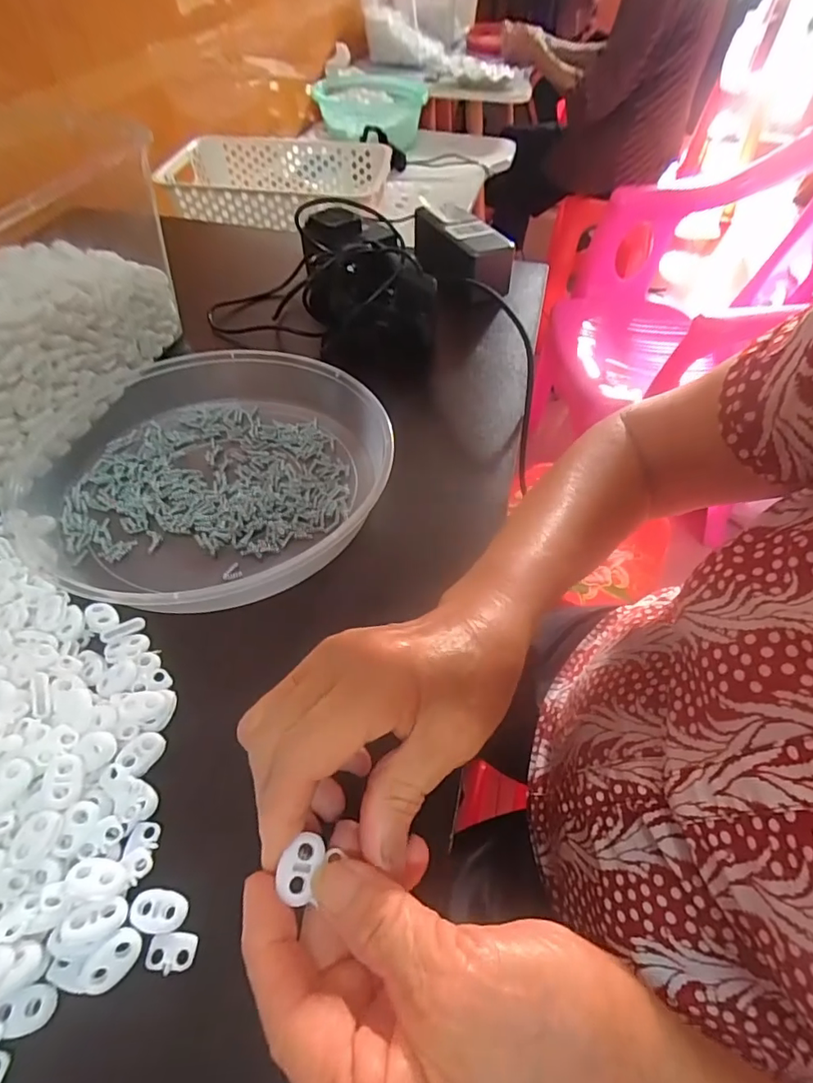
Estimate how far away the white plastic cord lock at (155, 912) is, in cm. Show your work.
Edge pixels: (129, 911), (188, 911)
True span ≈ 2.5 cm
Apparent span = 188 − 129 = 59 px
Focal length ≈ 510 px
Distance = focal length × true span / apparent span = 510 × 2.5 / 59 = 21.6 cm
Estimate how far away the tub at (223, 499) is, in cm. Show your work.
Edge pixels: (11, 487), (386, 487)
True span ≈ 26.1 cm
Apparent span = 386 − 11 = 375 px
Distance = focal length × true span / apparent span = 510 × 26.1 / 375 = 35.5 cm
